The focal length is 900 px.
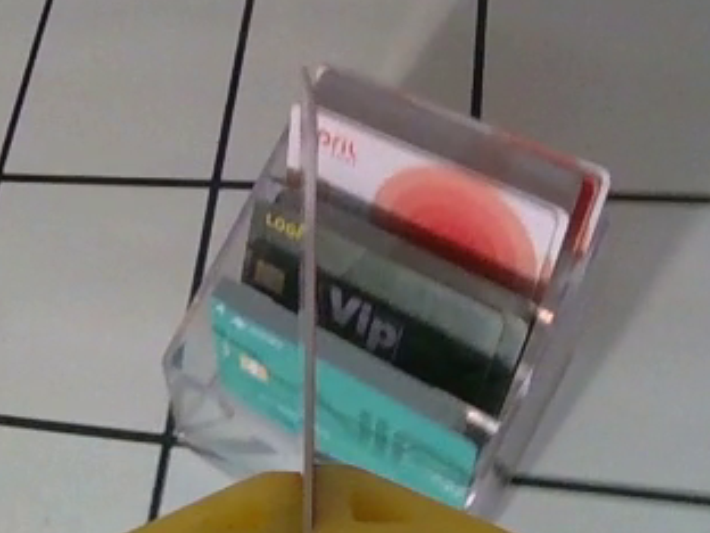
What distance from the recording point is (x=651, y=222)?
320mm

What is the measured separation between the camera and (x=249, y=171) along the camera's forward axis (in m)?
0.353

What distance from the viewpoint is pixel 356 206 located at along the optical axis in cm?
27.7

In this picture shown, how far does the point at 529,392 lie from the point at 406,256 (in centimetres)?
5.4

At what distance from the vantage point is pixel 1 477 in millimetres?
327

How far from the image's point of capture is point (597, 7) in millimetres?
353

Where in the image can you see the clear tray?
(558,258)

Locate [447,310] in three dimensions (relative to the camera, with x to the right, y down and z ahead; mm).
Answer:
(26, 12, 262)

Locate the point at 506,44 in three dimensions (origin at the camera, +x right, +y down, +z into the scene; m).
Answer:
(0.059, -0.088, 0.354)

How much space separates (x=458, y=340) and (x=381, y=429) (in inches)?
1.40

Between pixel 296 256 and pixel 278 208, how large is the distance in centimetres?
1.6

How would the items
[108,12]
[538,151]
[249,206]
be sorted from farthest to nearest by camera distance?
[108,12] > [249,206] > [538,151]

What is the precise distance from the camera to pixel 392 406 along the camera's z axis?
258 millimetres

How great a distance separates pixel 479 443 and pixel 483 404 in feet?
0.041

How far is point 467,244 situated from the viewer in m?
0.264

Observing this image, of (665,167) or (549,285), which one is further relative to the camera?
(665,167)

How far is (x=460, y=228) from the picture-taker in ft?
0.860

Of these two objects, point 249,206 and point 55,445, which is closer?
point 249,206
